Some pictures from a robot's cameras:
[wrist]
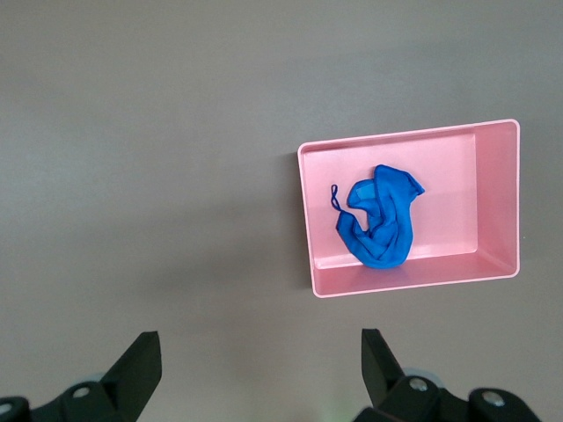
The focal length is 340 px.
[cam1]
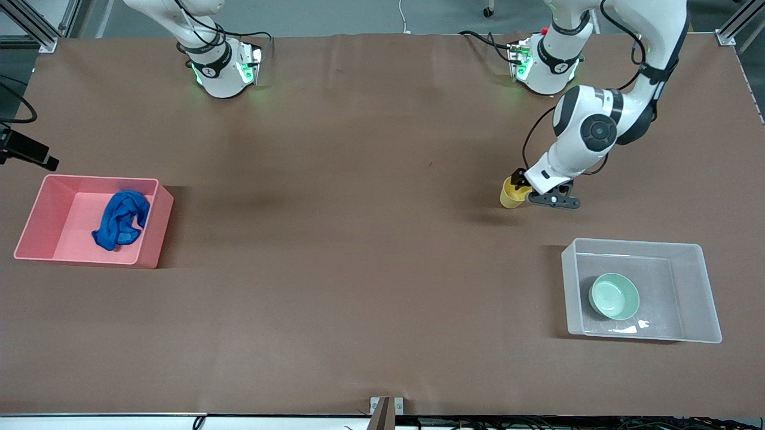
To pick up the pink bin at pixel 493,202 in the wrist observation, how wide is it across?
Around 13.2 inches, I'd say.

